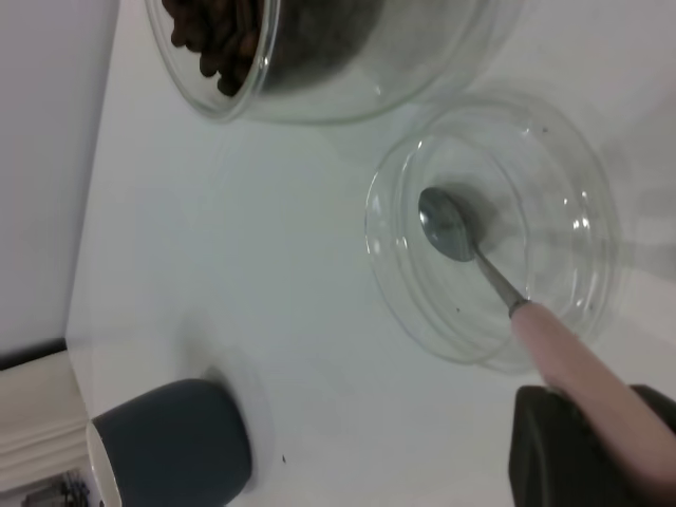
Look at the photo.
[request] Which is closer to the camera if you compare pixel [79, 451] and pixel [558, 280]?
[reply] pixel [558, 280]
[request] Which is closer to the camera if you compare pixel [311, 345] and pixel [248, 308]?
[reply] pixel [311, 345]
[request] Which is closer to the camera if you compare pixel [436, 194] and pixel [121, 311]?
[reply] pixel [436, 194]
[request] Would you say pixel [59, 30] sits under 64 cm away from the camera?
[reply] yes
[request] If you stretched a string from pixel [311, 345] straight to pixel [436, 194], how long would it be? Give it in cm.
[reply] 13.6
